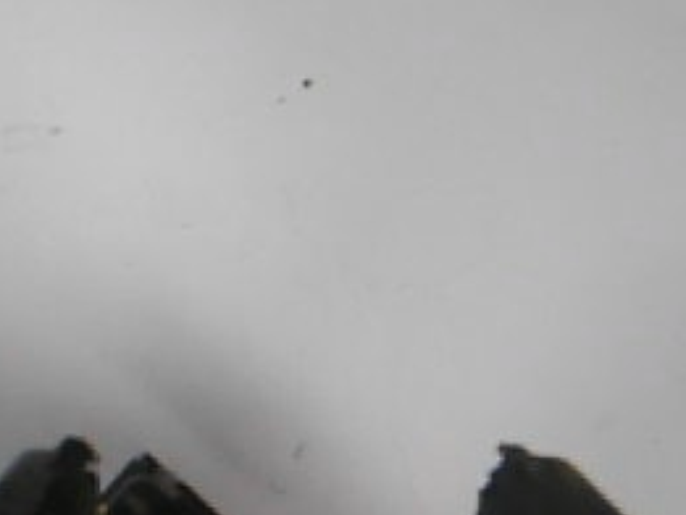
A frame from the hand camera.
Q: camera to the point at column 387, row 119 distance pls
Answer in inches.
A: 9 in
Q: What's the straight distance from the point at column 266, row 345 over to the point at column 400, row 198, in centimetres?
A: 4 cm
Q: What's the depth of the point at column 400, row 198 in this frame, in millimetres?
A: 228 mm
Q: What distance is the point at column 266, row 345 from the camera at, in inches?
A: 9 in
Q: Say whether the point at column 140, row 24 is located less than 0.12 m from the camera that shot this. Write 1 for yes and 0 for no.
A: 0
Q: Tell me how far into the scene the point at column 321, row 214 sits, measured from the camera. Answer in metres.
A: 0.22 m
